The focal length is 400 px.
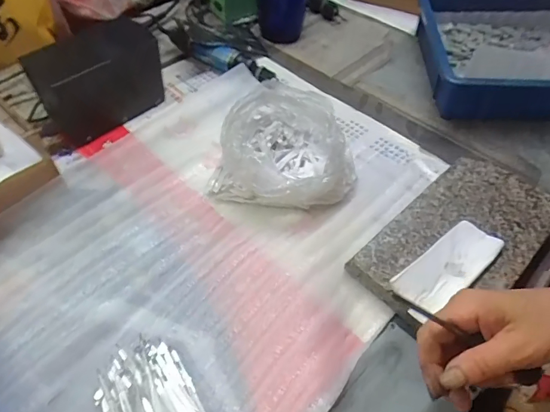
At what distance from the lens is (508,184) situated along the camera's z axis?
48.0cm

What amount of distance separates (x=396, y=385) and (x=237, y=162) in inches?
11.03

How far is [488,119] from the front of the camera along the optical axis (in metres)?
0.608

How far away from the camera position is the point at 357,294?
422mm

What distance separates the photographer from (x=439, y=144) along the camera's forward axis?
0.572 m

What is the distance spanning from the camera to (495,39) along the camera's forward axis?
70.7 cm

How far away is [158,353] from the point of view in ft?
1.216

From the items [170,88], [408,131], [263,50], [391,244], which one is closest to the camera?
[391,244]

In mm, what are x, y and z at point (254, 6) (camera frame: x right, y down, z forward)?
(-40, -398, 797)

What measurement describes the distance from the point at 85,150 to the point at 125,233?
0.590ft

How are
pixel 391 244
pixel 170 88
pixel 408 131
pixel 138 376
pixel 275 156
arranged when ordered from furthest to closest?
pixel 170 88 → pixel 408 131 → pixel 275 156 → pixel 391 244 → pixel 138 376

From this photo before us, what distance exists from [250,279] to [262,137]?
18.6cm

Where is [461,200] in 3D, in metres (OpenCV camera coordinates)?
(0.218, -0.007, 0.469)

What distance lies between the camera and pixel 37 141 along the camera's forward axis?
17.44 inches

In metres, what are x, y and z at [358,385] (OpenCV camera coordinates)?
(0.075, 0.162, 0.362)

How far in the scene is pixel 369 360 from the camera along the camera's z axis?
14.76 inches

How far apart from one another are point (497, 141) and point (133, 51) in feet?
1.789

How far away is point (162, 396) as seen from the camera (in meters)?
0.348

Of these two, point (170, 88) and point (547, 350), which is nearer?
point (547, 350)

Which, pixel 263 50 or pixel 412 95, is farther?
pixel 263 50

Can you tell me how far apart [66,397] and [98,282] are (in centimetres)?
11.0

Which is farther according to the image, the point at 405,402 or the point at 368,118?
the point at 368,118

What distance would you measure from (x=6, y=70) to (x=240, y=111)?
50.9 centimetres
